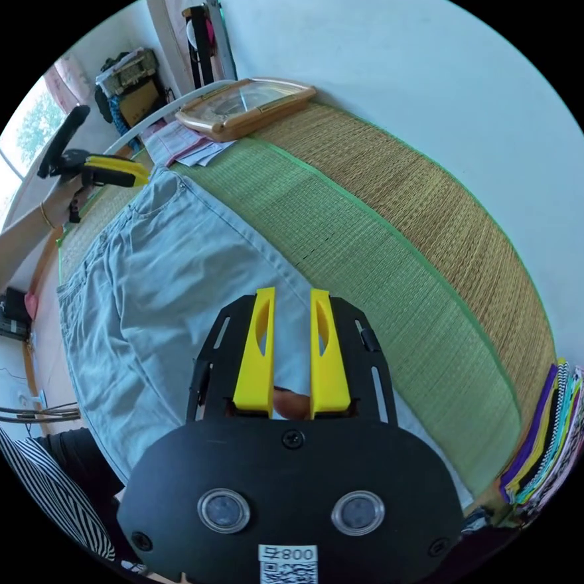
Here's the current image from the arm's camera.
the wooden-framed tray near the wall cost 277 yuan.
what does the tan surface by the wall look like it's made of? woven straw or reed
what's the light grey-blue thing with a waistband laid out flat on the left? it's a pair of trousers.
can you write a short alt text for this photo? a fisheye view of a black and yellow gripper held over clothing spread out on a bed in a bright room.
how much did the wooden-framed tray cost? it cost 277 yuan.
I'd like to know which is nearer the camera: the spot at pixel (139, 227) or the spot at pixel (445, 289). The spot at pixel (445, 289)
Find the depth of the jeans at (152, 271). Approx. 32.9 centimetres
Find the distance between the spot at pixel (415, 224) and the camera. Approx. 34.6 centimetres
